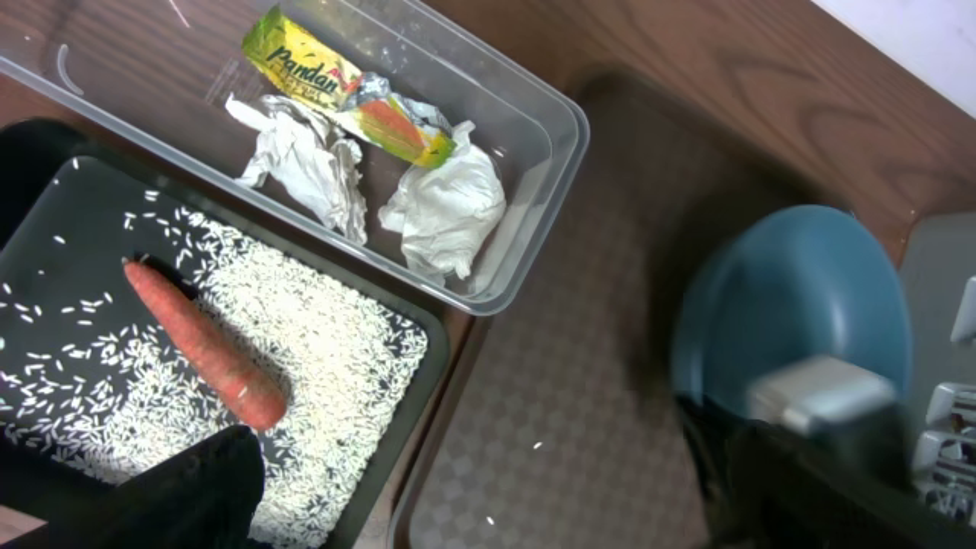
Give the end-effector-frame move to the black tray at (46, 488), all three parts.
25.0 centimetres to the left, 15.8 centimetres down, 12.4 centimetres forward
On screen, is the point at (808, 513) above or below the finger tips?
below
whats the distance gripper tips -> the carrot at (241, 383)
24.8 centimetres
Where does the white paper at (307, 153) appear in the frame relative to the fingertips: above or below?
above
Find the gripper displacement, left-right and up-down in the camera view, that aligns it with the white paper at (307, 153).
11.0 centimetres to the left, 0.8 centimetres up
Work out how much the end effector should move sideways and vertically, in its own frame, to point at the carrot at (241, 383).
14.8 centimetres to the left, 11.4 centimetres down
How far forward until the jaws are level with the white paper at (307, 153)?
22.5 centimetres
